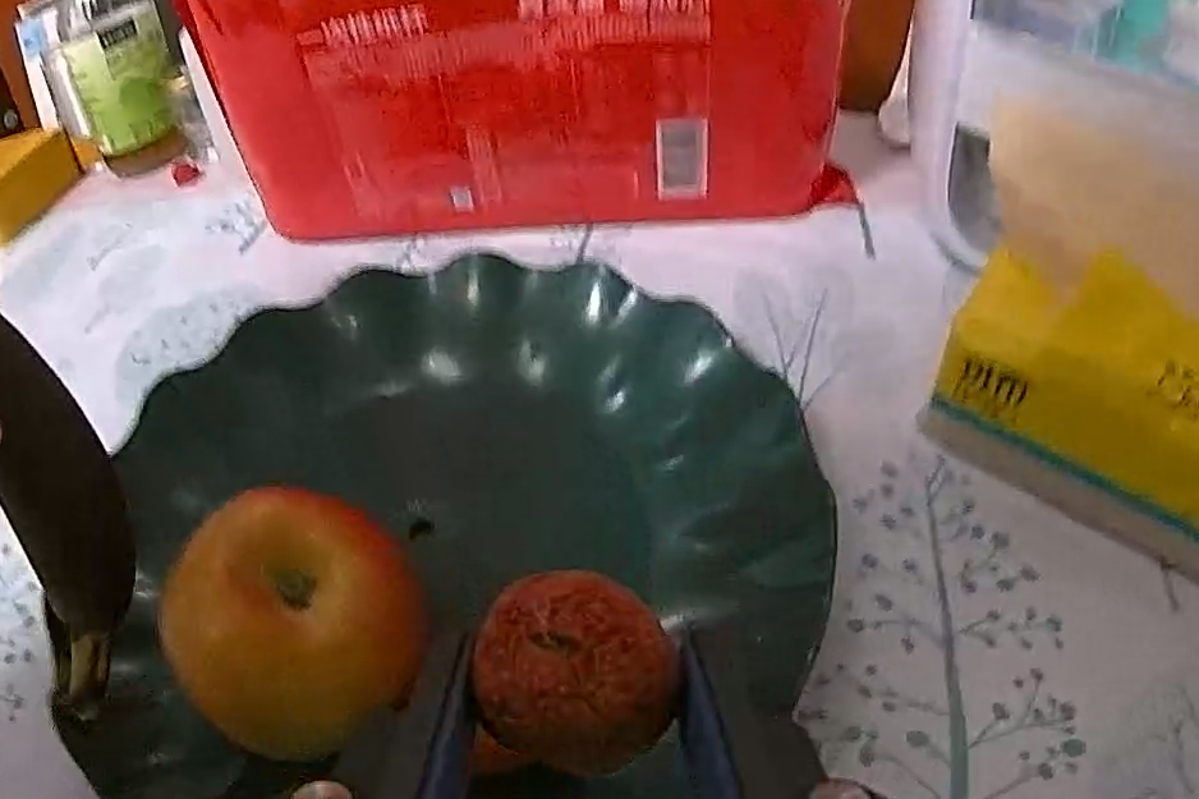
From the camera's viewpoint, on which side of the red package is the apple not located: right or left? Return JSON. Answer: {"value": "right"}
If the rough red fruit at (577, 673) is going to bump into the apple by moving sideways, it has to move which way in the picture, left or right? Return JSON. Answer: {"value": "left"}
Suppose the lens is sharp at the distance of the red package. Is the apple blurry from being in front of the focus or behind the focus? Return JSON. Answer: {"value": "in front of the focus"}
